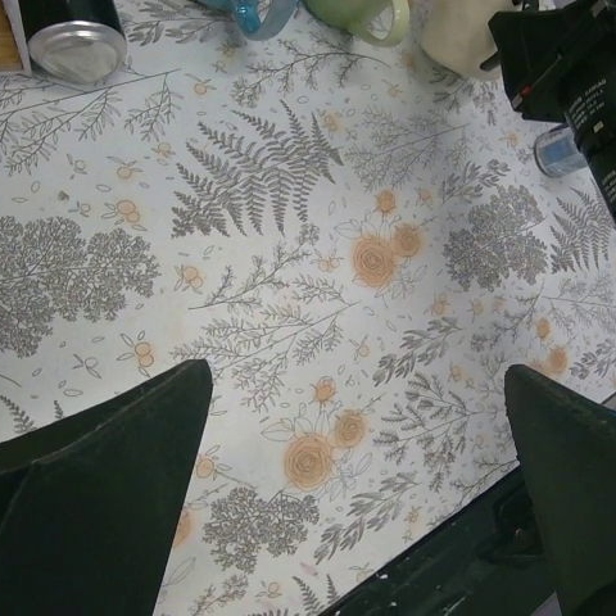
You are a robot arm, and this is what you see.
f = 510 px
For 'the gripper does not have the black can at (76, 37) on its ___ side' to be inaccurate in the camera view, which word goes in the blank, right or left?
=> Left
To get the blue mug at (256, 28) sliding away from the black can at (76, 37), which side of it do I hit, right or left, camera view?
=> Left
